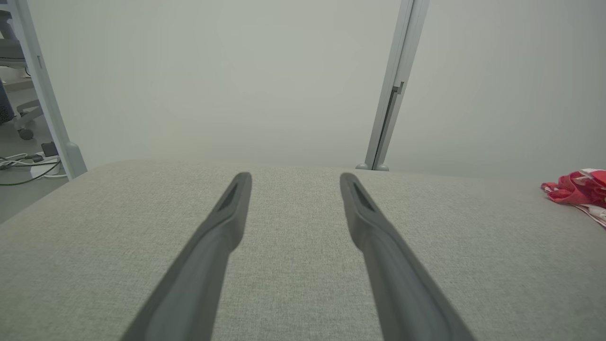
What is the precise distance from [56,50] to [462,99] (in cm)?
119.4

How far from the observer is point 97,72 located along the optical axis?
2.172 ft

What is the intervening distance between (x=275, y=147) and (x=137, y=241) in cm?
53.0

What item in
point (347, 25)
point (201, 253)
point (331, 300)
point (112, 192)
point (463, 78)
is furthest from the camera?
point (463, 78)

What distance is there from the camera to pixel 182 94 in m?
0.69

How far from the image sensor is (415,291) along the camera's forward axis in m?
0.06

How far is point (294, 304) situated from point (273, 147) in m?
0.59

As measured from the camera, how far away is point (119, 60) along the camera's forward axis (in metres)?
0.64

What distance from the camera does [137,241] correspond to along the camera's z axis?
256 mm

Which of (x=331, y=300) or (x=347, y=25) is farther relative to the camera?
(x=347, y=25)

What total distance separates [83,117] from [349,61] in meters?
0.86

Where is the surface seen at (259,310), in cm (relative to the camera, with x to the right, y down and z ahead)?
(-3.7, 12.7, 19.9)

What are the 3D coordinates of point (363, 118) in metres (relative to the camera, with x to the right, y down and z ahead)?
(0.186, -0.139, 0.703)

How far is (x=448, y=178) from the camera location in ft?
1.48

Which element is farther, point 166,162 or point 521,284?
point 166,162

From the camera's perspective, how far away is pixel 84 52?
63.5 cm

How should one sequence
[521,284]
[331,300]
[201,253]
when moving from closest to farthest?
[201,253]
[331,300]
[521,284]

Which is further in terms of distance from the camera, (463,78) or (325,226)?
(463,78)

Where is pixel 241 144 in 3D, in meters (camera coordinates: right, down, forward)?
(-0.196, -0.064, 0.757)

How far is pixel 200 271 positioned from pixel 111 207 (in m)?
0.34

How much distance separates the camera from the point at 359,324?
0.19 m

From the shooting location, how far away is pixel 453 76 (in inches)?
25.27

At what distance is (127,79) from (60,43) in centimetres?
20.6
